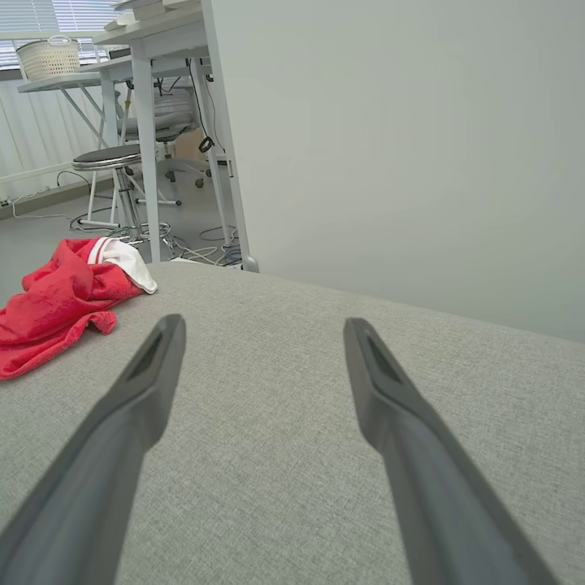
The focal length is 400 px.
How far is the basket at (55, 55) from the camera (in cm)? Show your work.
True span ≈ 29.4 cm
Endpoints: (20, 63), (78, 51)
Apparent span = √((78 − 20)² + (63 − 51)²) = 59 px
Depth = focal length × true span ÷ apparent span = 400 × 29.4 ÷ 59 = 199.3 cm
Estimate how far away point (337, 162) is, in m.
0.647
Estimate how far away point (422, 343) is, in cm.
34.8
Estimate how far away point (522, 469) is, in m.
0.224
